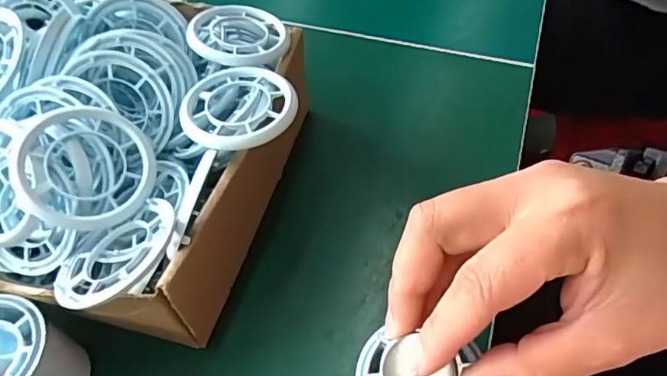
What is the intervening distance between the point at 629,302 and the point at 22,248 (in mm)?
259

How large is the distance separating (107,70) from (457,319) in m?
0.206

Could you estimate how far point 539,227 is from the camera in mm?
173

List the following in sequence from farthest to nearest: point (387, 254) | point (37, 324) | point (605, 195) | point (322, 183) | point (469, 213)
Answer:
point (322, 183)
point (387, 254)
point (37, 324)
point (469, 213)
point (605, 195)

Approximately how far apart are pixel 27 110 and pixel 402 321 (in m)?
0.205

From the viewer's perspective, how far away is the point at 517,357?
7.40 inches

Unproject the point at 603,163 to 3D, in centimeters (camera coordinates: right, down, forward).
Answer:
(14.1, -1.3, 26.4)

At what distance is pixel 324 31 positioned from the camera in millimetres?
423

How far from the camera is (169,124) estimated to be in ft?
0.890

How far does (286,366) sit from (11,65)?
0.205 meters

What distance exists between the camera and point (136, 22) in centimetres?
30.2

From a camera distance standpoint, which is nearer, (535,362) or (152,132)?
(535,362)

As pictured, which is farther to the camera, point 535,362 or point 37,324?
point 37,324

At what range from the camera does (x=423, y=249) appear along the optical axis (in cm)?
19.5

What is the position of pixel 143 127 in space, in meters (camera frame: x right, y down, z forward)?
(-0.098, -0.031, 0.278)

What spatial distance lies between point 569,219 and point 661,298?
0.147 ft

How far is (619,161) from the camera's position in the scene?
260 mm

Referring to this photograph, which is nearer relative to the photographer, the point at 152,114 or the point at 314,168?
the point at 152,114

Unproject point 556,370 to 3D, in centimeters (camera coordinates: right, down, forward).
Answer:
(8.1, 6.6, 18.4)

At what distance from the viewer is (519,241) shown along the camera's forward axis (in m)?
0.175

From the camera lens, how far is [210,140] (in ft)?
0.818

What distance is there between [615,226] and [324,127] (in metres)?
0.233

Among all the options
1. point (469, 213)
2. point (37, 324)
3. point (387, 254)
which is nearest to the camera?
point (469, 213)
